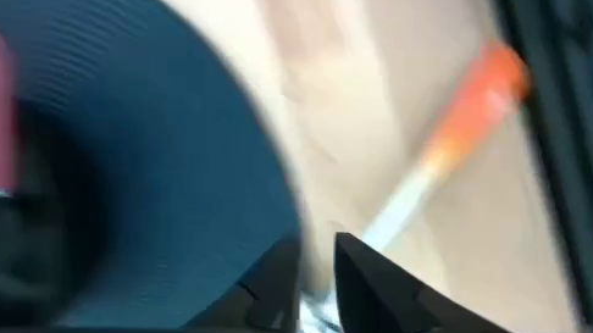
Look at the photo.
Please estimate how far the orange-handled utensil seen at (448, 142) lies from the surface at (387, 20). Tell me briefly. Somewhere around 67 mm.
Does the gap between the lens and the orange-handled utensil seen at (448, 142) exceed 100 mm? yes
What's the distance to the surface at (177, 22) from the camera position? Tell me briefly. Maybe 218 mm.
